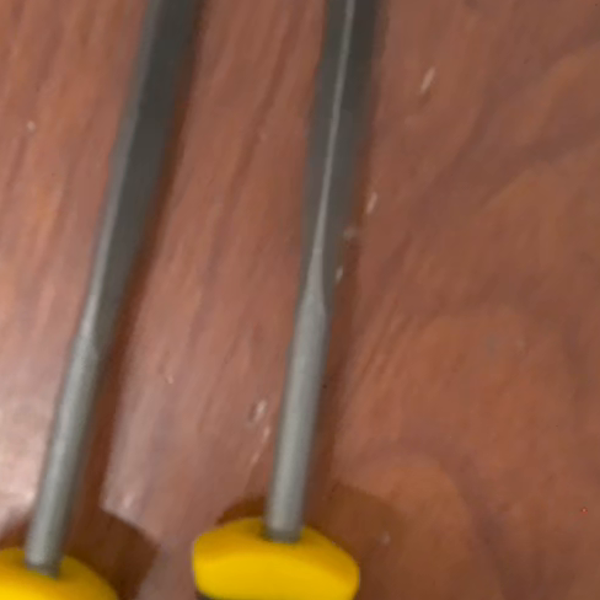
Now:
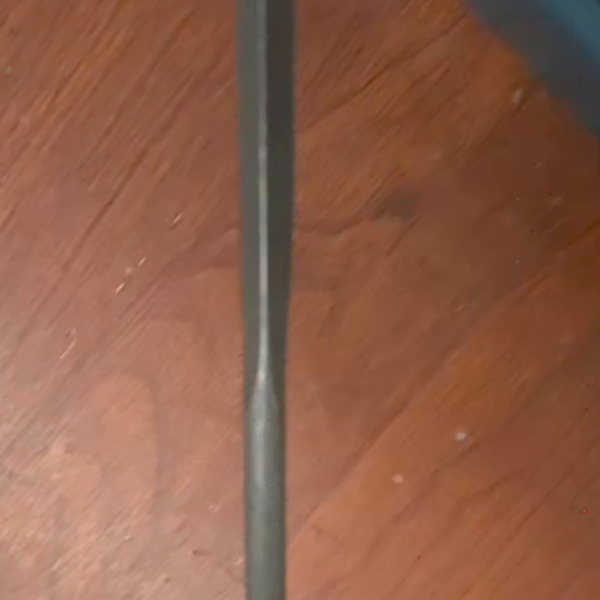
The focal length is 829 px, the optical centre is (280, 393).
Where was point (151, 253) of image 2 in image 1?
[387, 180]
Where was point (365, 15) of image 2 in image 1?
out of view
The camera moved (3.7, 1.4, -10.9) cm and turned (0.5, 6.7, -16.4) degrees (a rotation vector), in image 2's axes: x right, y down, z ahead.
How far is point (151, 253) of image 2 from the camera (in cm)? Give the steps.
Match in image 1: (387, 180)
Lens distortion: small, but non-square pixels can throw off triangulation
Depth by eye: about 19.4 cm
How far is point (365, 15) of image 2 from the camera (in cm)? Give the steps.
Match in image 1: out of view, so can't triangulate
Depth by eye: about 18.6 cm
